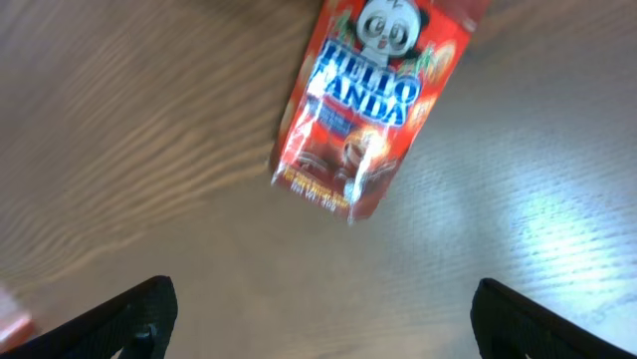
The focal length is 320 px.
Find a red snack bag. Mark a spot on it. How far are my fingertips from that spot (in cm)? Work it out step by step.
Where the fingertips would meet: pixel (317, 294), depth ≈ 9.5 cm
Red snack bag: pixel (388, 44), depth ≈ 15.0 cm
Ahead = object depth - fingertip depth = 15.0 - 9.5 = 5.5 cm
Right of the fingertips ≈ 3.2 cm
Down from the fingertips ≈ -9.7 cm
Straight-line distance = √(ahead² + right² + down²) = √(5.5² + 3.2² + (-9.7)²) = 11.6 cm
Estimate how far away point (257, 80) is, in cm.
22.1
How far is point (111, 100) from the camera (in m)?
0.260
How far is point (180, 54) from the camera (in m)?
0.228
